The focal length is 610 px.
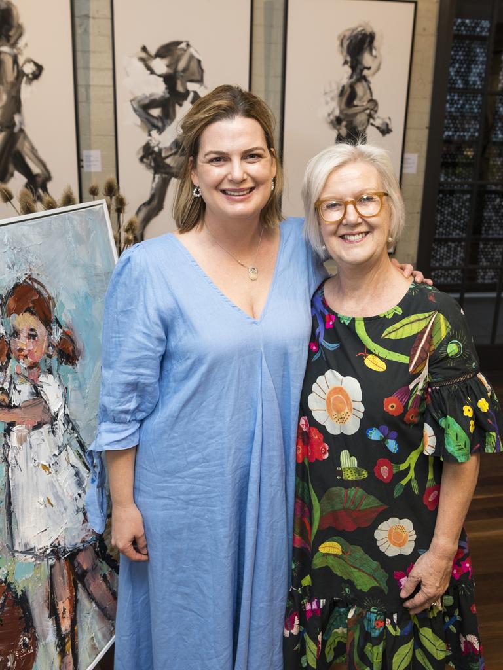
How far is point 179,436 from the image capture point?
1.42 meters

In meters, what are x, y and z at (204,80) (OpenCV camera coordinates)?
(-0.27, -1.49, 3.54)

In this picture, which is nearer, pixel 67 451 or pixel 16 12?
pixel 67 451

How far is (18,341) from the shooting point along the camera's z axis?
54.9 inches

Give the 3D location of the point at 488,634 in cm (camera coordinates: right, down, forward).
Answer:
(88, 111, 226)

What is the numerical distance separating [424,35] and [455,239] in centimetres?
145

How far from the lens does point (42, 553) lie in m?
1.45

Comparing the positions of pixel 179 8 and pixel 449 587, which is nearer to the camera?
pixel 449 587

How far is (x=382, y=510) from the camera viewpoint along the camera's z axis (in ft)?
4.66

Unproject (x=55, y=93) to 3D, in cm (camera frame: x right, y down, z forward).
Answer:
(-108, -133, 334)

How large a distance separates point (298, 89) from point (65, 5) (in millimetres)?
1417

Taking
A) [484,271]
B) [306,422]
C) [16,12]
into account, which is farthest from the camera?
[484,271]

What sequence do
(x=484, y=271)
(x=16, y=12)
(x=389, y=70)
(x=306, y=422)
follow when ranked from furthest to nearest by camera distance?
(x=484, y=271) → (x=389, y=70) → (x=16, y=12) → (x=306, y=422)

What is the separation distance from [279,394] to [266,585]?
1.59 feet

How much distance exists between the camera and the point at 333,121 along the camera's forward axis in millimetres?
3910

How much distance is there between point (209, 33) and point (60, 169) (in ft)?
3.80

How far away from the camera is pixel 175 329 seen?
136cm

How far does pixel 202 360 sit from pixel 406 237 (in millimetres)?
3398

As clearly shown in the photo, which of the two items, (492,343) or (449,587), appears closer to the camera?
(449,587)

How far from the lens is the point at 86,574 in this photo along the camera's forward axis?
161 centimetres

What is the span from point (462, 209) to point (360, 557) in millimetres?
3683

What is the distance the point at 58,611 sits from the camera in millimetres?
1503

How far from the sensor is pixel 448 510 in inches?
54.4
